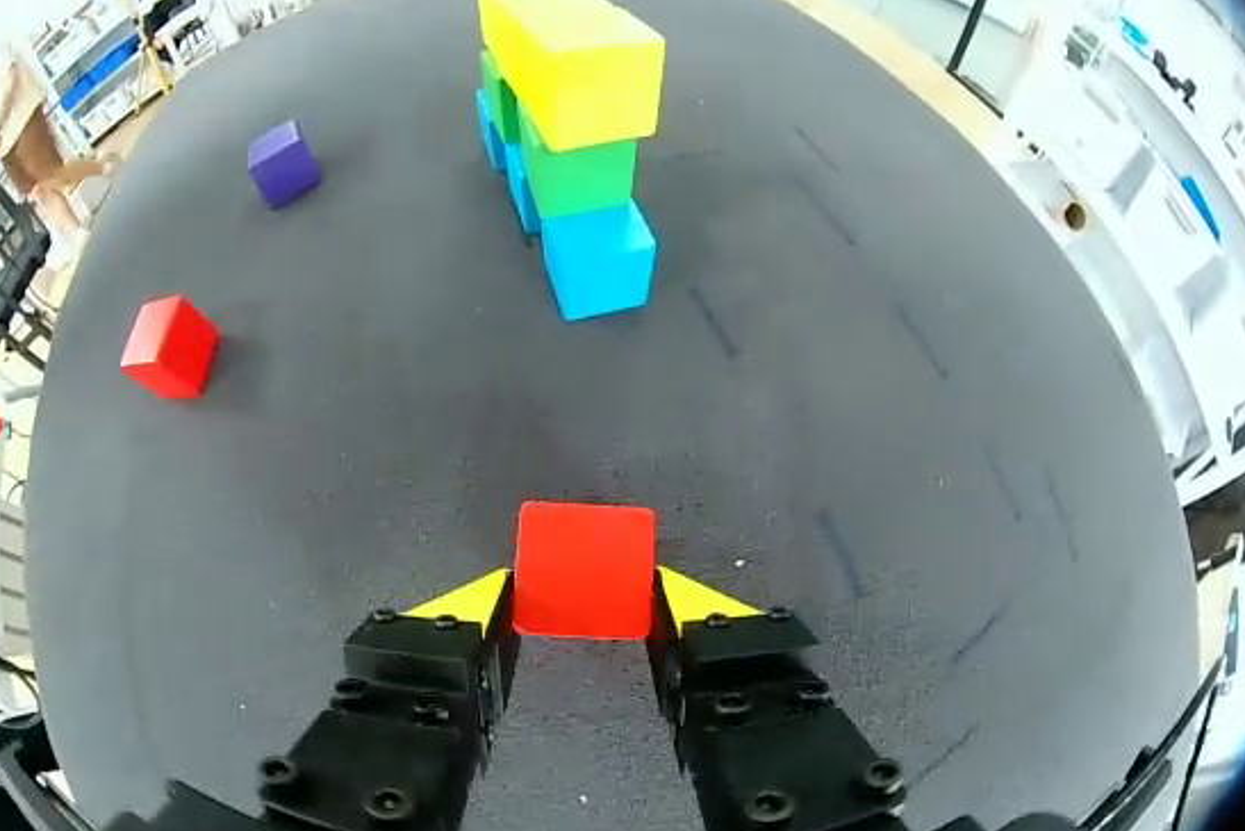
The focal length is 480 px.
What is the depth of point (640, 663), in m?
0.116
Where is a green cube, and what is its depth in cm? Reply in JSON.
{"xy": [588, 178], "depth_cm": 12.9}
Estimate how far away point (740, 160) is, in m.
0.203
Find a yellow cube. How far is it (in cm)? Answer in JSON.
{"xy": [581, 62], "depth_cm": 9.0}
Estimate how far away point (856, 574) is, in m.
0.125
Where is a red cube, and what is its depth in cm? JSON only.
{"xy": [581, 554], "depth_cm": 9.9}
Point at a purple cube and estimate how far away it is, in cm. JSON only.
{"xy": [278, 155], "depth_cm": 16.9}
